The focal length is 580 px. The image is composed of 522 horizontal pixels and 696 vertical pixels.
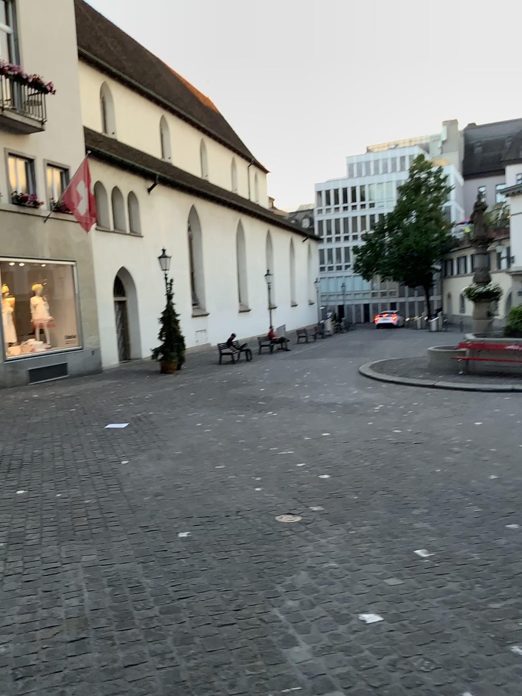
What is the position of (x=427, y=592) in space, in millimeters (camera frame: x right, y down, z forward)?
(865, 1307, 2990)

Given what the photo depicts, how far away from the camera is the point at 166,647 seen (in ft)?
8.28

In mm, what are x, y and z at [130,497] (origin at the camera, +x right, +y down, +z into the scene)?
(-1068, 1297, 4766)

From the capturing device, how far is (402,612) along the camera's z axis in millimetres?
2787

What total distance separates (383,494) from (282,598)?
2025 millimetres

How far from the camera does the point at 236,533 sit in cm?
391

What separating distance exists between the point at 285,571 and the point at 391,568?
609 mm

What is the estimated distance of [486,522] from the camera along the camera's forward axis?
13.4ft

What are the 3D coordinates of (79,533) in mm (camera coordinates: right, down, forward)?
(-1256, 1336, 4008)

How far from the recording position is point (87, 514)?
14.5ft

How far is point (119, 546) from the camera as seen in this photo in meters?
3.72

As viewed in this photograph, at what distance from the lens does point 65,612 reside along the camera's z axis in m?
2.86

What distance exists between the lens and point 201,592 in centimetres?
303

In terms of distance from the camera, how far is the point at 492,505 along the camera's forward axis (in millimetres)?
4449
